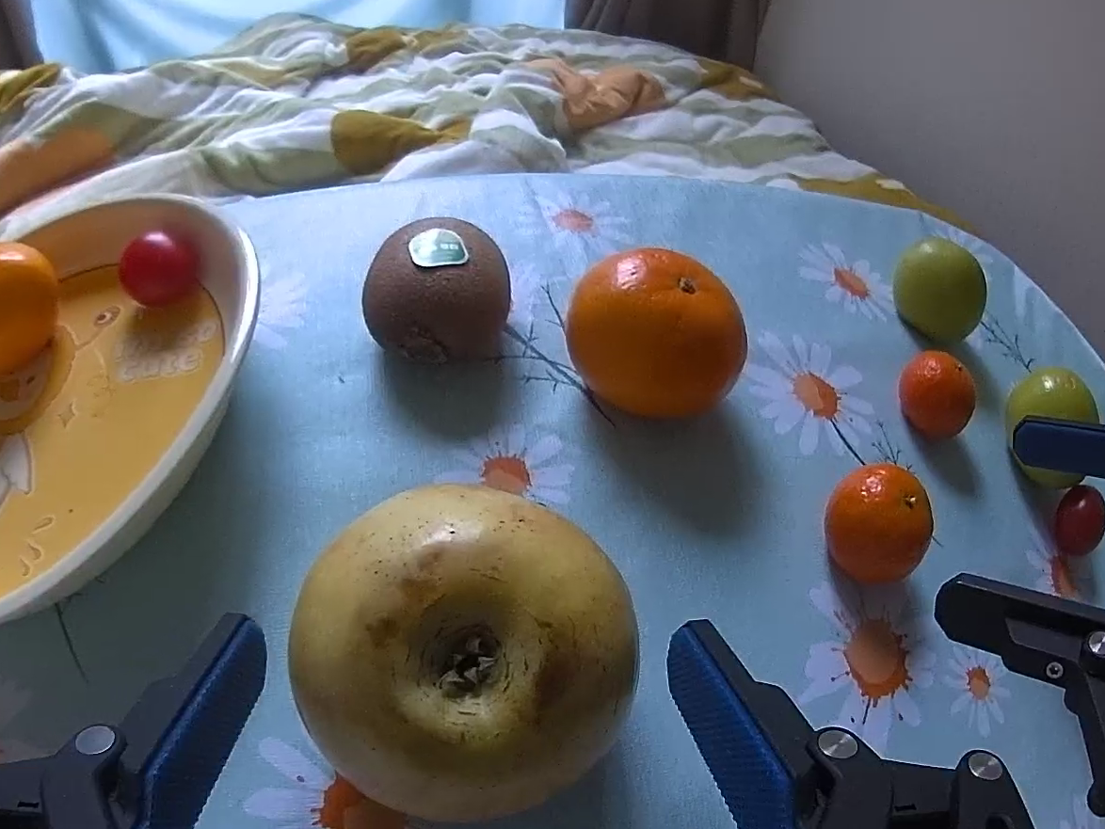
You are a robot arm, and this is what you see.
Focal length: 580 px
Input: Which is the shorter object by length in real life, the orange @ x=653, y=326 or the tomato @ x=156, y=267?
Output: the tomato
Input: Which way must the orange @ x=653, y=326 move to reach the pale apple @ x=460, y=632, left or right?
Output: left
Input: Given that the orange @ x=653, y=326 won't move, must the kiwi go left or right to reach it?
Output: right
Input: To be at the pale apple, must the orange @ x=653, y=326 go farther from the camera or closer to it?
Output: closer
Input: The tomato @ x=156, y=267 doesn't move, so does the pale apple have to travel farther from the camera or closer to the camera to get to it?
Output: farther
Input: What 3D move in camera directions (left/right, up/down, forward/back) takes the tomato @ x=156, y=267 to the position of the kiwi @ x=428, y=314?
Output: right 107 mm; down 29 mm; back 16 mm
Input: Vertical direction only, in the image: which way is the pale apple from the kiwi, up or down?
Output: down
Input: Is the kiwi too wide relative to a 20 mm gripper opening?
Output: yes
